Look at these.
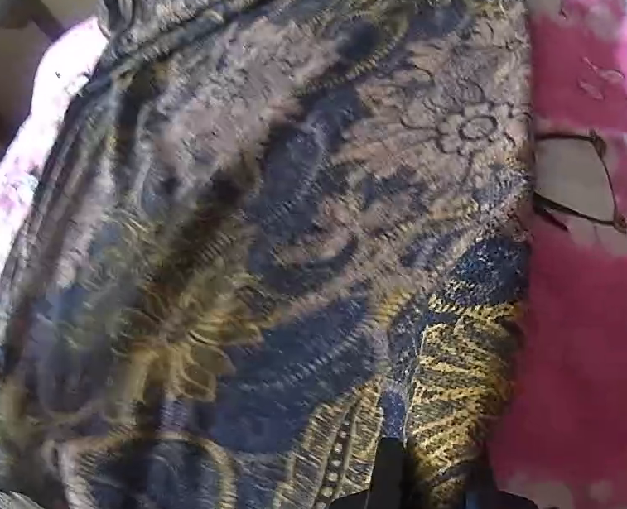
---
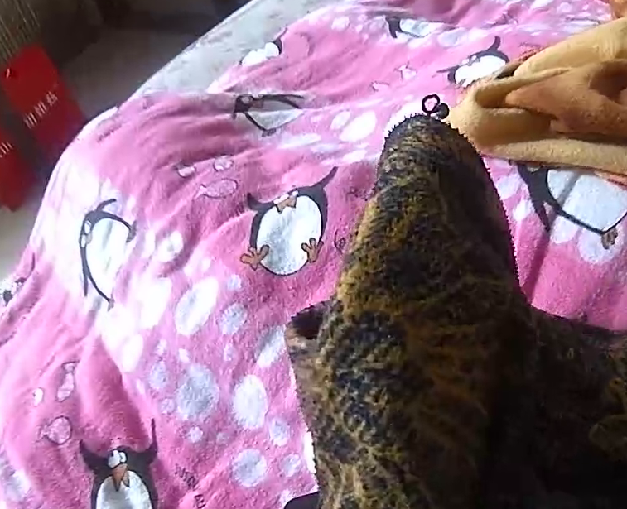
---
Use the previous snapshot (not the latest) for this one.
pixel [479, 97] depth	8.0 inches.
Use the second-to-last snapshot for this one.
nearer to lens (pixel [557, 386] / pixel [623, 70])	Pixel [557, 386].
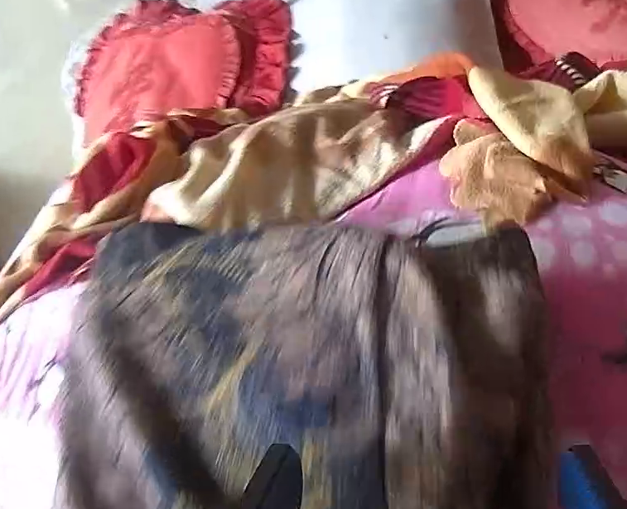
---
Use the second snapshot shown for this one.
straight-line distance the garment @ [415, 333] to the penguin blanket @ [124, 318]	7.0 inches.
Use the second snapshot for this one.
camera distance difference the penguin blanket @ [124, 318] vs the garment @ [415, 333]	5.7 inches.
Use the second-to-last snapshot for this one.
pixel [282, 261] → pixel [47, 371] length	5.5 inches.
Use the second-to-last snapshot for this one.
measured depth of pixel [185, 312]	8.0 inches.
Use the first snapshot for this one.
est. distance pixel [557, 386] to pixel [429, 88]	5.8 inches.
